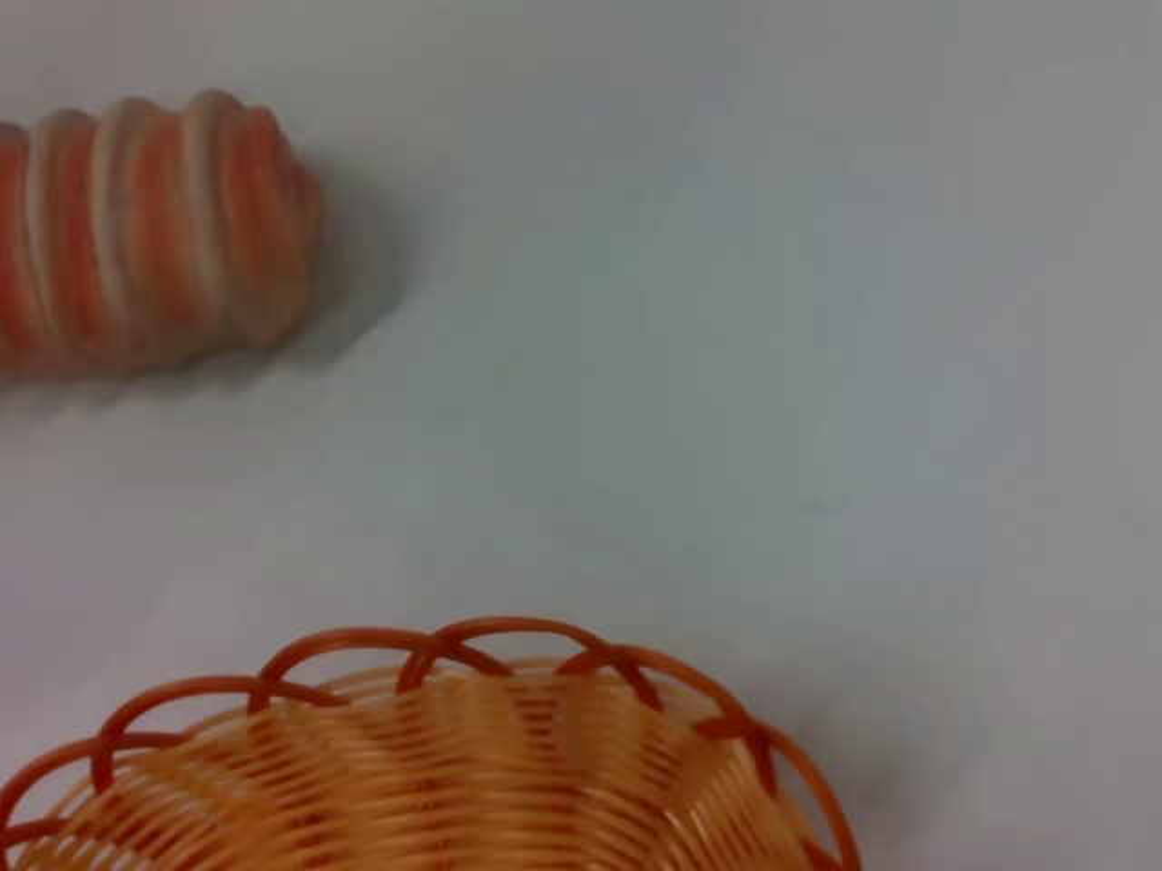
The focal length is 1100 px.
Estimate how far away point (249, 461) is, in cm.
26.1
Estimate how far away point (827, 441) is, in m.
0.239
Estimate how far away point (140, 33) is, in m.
0.314
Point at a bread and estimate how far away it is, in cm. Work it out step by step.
Location: (144, 229)
Endpoints: (161, 107), (161, 367)
Size in the image = 367 - 107 = 260 px
True size: about 6.0 cm
Distance from the camera = focal length * true size / size in the image = 1100 * 6.0 / 260 = 25.4 cm
